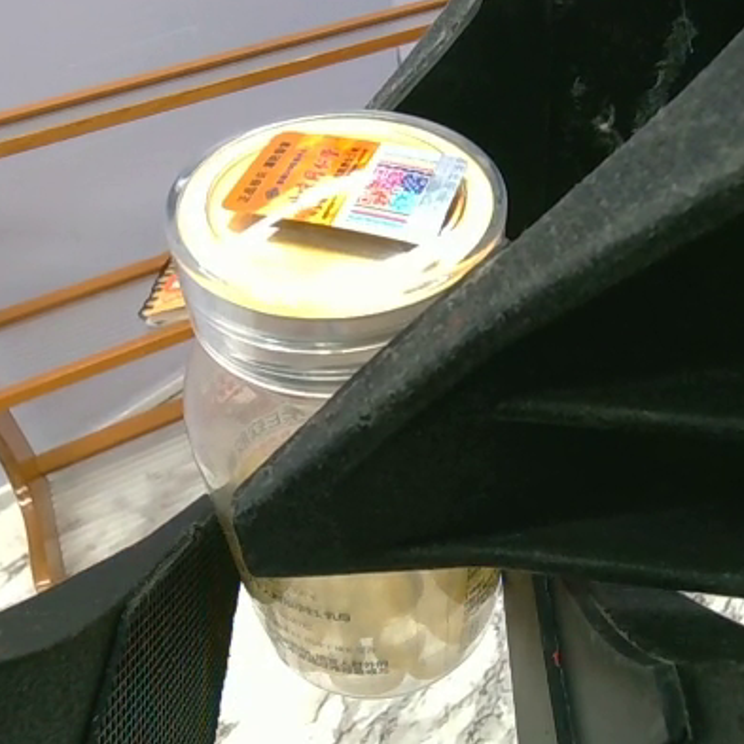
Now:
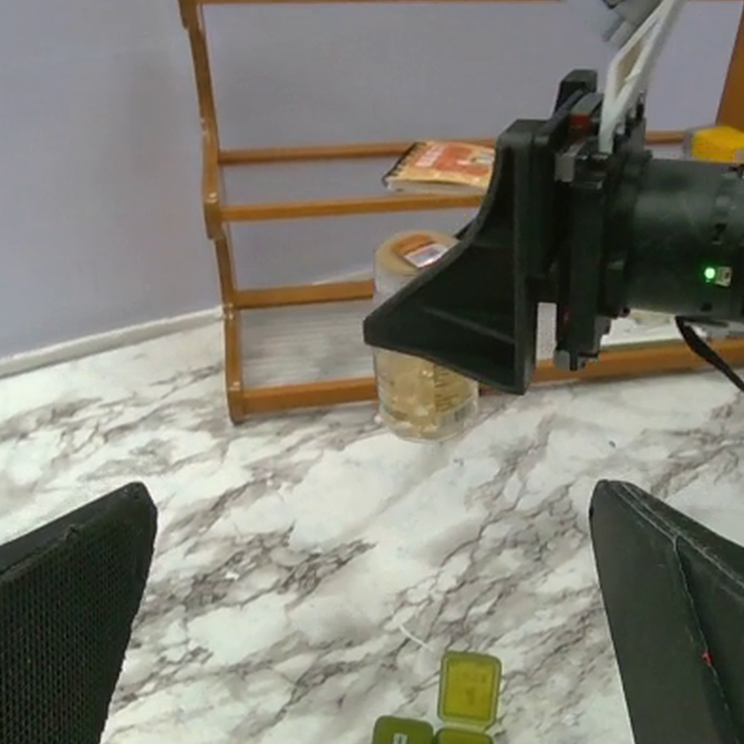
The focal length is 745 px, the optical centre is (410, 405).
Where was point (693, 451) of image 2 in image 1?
hidden
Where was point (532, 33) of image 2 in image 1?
[270, 93]
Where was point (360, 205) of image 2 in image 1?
[119, 356]
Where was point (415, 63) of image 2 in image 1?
[153, 161]
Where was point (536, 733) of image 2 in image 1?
out of view
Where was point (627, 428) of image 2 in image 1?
hidden
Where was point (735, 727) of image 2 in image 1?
on the gripper
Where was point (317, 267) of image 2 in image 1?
[118, 399]
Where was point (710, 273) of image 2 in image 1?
hidden
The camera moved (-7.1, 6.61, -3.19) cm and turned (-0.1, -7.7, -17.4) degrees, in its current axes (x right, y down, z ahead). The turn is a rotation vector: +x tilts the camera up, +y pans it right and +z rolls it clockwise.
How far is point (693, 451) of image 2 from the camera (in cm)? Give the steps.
Match in image 1: hidden, so can't triangulate
Estimated depth ≈ 56.7 cm
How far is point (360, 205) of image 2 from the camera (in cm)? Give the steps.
Match in image 1: (119, 356)
Lens distortion: small
Without the rotation = (119, 356) rotated by (0.1, 7.7, 17.4) degrees = (254, 290)
Shift in x = 254 - 360 = -106 px
Pixels from centre = 254 - 410 = -156 px
Depth = (focal length · move right - pixels from centre · move ahead) / shift = (745 · (-7.1) - (-156) · (-3.19)) / (-106) = (-5289.5 - 497.64) / (-106) = -5787.14 / (-106) = 54.6 cm
